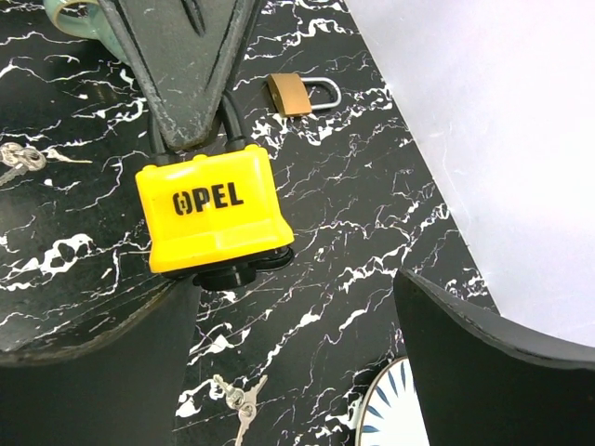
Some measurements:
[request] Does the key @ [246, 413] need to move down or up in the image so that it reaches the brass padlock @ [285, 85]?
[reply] Up
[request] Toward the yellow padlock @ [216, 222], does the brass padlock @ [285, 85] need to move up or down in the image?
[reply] Down
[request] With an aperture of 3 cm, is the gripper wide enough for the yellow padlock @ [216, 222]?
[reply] No
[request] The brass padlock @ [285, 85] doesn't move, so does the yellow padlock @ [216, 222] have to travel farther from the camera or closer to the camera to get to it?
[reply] Farther
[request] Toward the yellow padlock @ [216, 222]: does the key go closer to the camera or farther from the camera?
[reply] Closer
